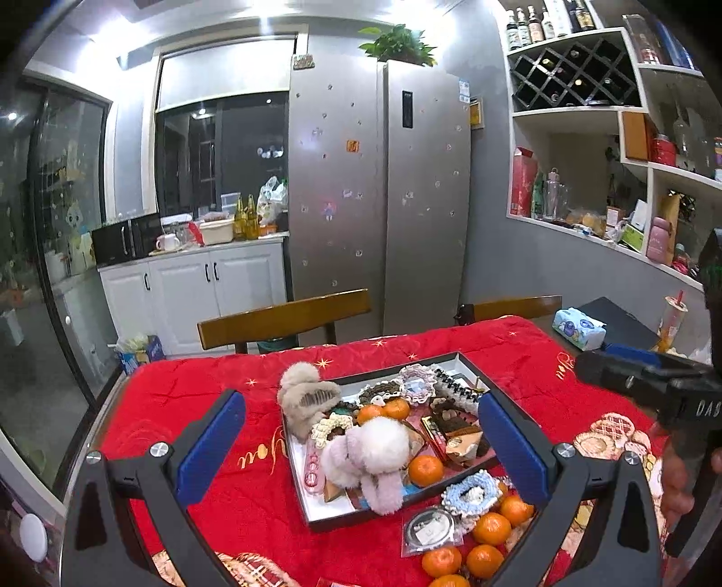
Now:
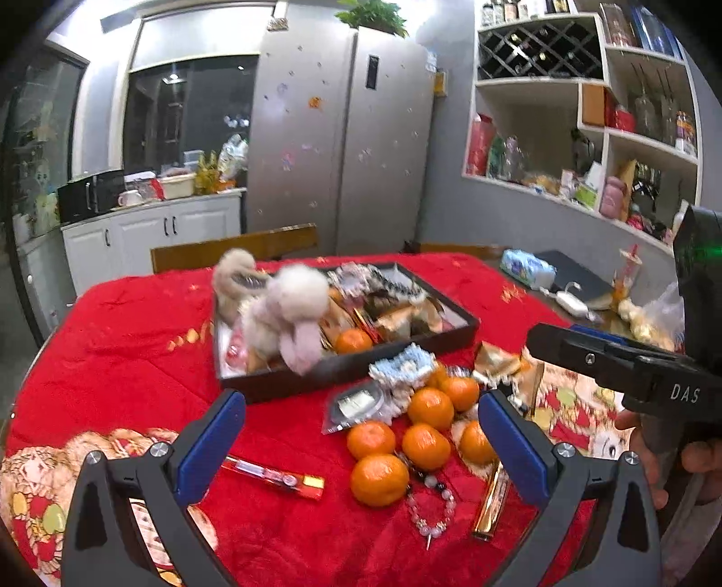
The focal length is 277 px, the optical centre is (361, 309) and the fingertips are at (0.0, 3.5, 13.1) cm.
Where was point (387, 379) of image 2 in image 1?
[458, 512]
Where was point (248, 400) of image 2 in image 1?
[332, 527]
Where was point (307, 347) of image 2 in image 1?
[390, 499]
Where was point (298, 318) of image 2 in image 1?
[380, 472]
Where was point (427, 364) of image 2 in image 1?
[493, 495]
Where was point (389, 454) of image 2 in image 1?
[456, 573]
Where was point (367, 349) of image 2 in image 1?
[440, 479]
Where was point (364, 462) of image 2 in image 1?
[437, 581]
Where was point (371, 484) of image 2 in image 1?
out of view
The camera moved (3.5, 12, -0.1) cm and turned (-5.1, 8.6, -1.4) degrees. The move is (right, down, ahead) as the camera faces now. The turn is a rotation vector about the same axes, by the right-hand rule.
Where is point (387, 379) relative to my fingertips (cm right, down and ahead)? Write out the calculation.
In image 1: (458, 512)
Lens distortion: too large to triangulate
Estimated depth ≈ 23.0 cm
Right of the camera = (x - centre x) · depth / focal length = (387 - 361) · 23.0 / 277 = 2.2 cm
Down from the camera = (y - centre y) · depth / focal length = (379 - 309) · 23.0 / 277 = 5.8 cm
Offset = (right, down, depth) - fingertips = (2.2, 5.8, 23.0) - (0.0, 3.5, 13.1) = (2.2, 2.3, 9.9) cm
Between the fingers? no
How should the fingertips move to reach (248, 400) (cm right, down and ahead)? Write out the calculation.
In image 1: (332, 527)
Lens distortion: too large to triangulate
Estimated depth ≈ 22.9 cm
Right of the camera ≈ -10.4 cm
Down from the camera ≈ 8.3 cm
Offset = (right, down, depth) - fingertips = (-10.4, 8.3, 22.9) - (0.0, 3.5, 13.1) = (-10.4, 4.8, 9.8) cm
Between the fingers? no
